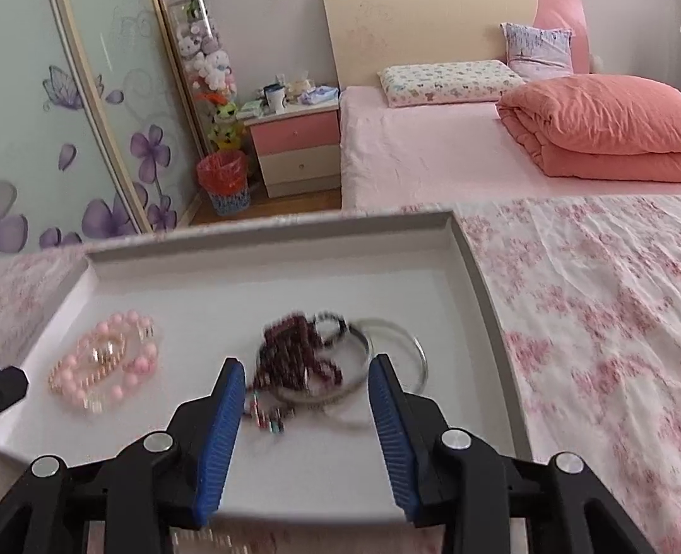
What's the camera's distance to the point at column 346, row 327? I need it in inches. 9.0
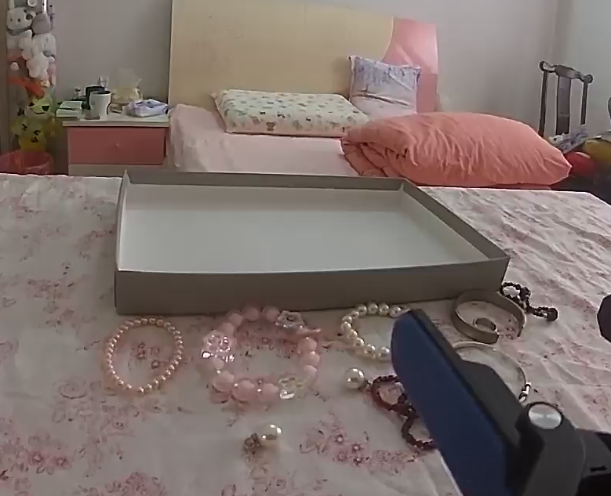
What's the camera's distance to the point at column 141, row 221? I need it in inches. 17.0
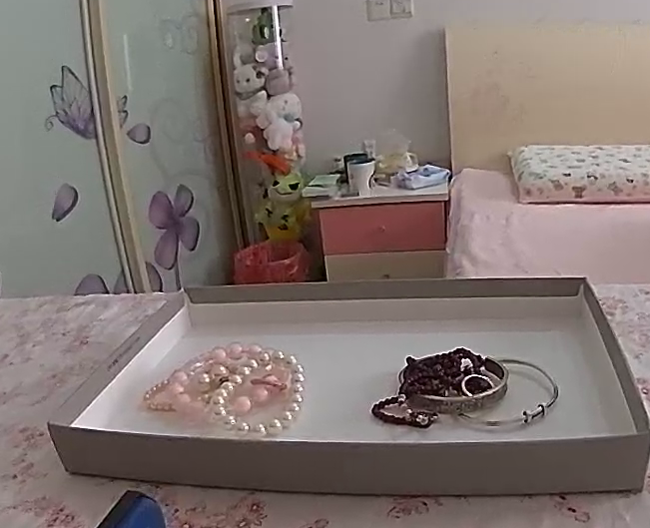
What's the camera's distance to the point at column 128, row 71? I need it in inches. 67.6
